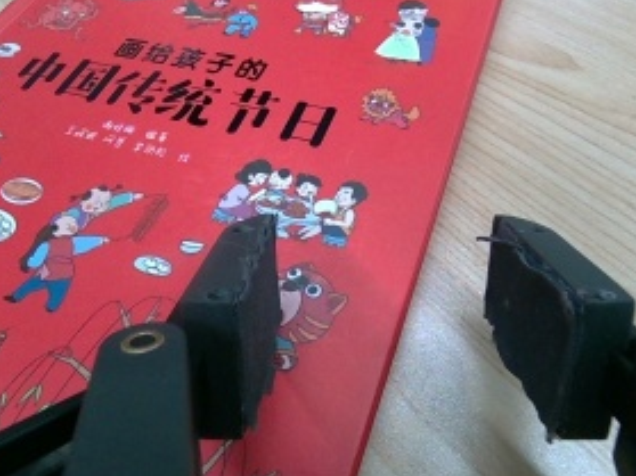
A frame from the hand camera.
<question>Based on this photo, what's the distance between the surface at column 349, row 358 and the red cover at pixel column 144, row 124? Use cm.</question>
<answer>About 9.2 cm apart.</answer>
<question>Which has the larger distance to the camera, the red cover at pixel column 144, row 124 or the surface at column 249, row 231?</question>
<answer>The red cover at pixel column 144, row 124 lies farther out.</answer>
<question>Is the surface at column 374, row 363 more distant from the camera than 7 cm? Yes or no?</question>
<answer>yes</answer>
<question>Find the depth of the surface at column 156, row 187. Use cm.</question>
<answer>Its depth is about 13.3 cm.</answer>
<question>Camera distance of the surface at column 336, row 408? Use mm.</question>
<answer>99 mm from the camera.</answer>
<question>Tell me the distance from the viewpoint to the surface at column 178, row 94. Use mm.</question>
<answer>Around 151 mm.</answer>
